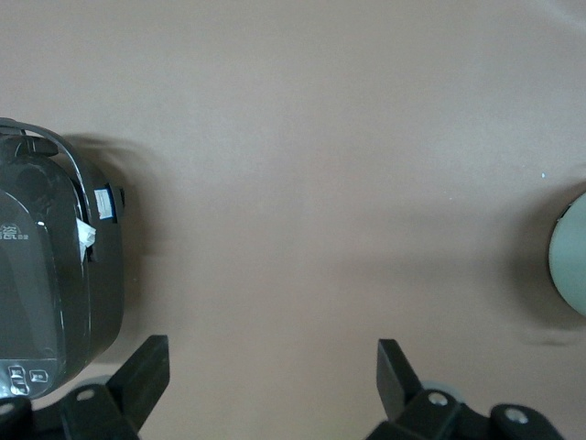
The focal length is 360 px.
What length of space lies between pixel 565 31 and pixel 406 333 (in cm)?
55.9

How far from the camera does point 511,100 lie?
58.0cm

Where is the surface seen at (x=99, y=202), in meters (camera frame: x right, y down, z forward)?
(-0.287, -0.032, 0.516)

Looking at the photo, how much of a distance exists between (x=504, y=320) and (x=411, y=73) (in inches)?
18.01

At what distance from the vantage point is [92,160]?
0.616 m

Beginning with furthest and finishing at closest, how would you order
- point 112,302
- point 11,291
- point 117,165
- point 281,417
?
point 281,417, point 117,165, point 112,302, point 11,291

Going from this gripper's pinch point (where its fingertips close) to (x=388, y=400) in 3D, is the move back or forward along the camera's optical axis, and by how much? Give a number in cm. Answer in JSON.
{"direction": "back", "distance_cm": 3.3}

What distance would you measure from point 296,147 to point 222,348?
1.274 ft

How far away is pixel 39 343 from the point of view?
0.482 m

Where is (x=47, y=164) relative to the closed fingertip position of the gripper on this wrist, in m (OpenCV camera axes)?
(-0.320, -0.141, 0.303)

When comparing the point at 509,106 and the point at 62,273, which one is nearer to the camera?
the point at 62,273

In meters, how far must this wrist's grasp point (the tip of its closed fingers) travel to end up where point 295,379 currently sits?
0.540

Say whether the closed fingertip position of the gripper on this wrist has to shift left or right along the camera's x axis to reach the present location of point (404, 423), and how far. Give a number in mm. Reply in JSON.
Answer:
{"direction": "right", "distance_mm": 37}

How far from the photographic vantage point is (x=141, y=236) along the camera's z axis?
63.2 centimetres

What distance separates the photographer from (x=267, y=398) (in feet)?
2.168

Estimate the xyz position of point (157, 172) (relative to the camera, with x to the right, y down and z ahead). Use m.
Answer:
(-0.240, -0.089, 0.617)

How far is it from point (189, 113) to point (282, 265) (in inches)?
12.08

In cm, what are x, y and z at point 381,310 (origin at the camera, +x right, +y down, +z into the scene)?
(15.2, 15.4, 63.2)

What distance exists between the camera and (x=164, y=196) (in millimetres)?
622

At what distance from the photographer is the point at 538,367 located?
0.634m

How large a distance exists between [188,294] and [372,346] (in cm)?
34.6

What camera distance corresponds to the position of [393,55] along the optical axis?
579 mm

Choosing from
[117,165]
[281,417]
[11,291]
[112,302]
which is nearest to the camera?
[11,291]

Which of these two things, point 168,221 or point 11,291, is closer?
point 11,291

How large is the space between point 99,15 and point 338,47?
1.324ft

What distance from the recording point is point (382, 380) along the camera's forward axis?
15.7 centimetres
